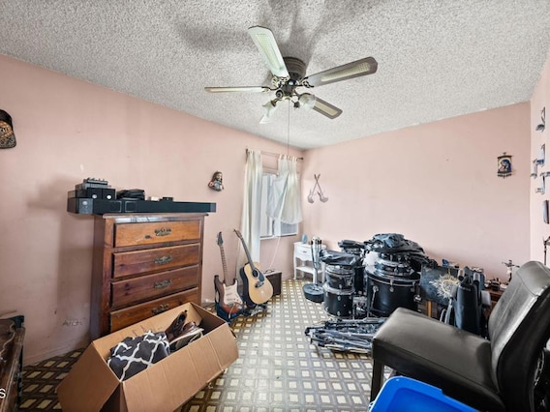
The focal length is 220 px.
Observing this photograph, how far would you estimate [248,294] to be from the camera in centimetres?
262

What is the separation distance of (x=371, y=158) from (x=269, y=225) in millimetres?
1860

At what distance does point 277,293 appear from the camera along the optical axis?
3.12m

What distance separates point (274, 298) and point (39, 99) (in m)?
3.08

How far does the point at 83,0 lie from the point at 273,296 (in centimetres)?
318

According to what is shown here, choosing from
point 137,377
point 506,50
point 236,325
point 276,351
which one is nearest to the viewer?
point 137,377

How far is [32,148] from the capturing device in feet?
5.50

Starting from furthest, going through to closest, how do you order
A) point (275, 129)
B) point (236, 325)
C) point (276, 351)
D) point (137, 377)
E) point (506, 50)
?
point (275, 129) → point (236, 325) → point (276, 351) → point (506, 50) → point (137, 377)

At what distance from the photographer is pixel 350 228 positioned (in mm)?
3480

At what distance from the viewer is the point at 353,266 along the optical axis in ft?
8.38

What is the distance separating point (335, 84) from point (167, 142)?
1819 mm

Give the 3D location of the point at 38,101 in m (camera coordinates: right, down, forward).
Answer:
(-1.83, -0.81, 1.70)

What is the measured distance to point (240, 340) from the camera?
2069 millimetres

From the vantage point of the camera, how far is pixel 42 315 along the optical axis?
5.68 feet

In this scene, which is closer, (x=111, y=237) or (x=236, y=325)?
(x=111, y=237)

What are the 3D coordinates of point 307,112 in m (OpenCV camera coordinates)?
(0.36, -1.05, 2.47)

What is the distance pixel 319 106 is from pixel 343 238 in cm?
238

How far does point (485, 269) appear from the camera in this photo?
236 cm

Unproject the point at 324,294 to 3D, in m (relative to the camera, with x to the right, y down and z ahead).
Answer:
(0.59, 1.05, 2.62)

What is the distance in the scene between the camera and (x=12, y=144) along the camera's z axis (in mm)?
1581

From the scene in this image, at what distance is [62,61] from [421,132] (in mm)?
3607

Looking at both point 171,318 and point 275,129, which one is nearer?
point 171,318

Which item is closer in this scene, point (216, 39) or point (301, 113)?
point (216, 39)
